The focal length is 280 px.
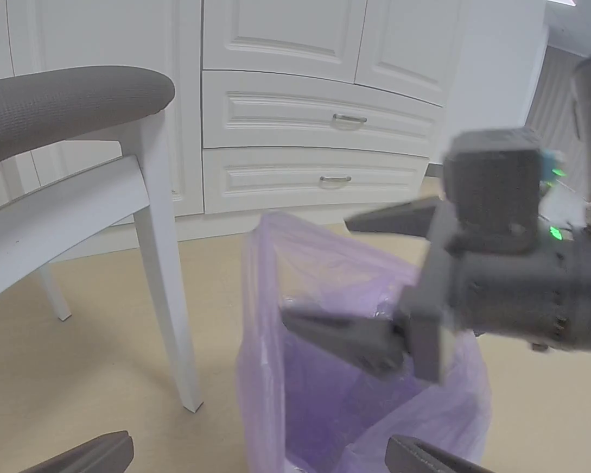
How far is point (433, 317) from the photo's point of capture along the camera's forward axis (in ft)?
0.321

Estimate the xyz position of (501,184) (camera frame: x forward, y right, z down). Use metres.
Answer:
(0.095, 0.076, -0.022)

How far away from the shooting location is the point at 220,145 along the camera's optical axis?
2.223 feet

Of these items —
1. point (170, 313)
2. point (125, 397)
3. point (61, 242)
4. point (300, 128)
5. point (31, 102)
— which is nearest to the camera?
point (31, 102)

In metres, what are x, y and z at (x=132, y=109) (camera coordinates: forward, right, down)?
(0.134, -0.084, -0.072)

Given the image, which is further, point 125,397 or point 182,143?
point 182,143

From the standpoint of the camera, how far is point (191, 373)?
31.5 cm

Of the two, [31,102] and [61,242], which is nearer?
[31,102]

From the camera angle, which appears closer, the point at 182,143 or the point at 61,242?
the point at 61,242

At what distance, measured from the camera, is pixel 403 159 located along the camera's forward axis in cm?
95.3

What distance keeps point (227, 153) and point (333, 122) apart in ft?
0.980

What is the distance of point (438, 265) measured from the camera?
0.374 feet

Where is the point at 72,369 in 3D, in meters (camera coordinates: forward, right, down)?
(0.374, -0.406, 0.225)

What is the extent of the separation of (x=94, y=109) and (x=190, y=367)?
0.303 metres

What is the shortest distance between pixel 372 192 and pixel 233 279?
1.890ft

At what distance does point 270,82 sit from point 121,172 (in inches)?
22.89

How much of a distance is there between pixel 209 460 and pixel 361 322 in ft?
1.154

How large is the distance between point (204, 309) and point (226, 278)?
0.380 ft

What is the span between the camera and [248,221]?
84.6 cm

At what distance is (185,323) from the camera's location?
277 mm

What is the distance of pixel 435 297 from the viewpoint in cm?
10.1

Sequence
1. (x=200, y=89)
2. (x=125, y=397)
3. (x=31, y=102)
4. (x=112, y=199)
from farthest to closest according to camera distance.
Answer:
(x=200, y=89) > (x=125, y=397) > (x=112, y=199) > (x=31, y=102)

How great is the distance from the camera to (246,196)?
2.582 feet
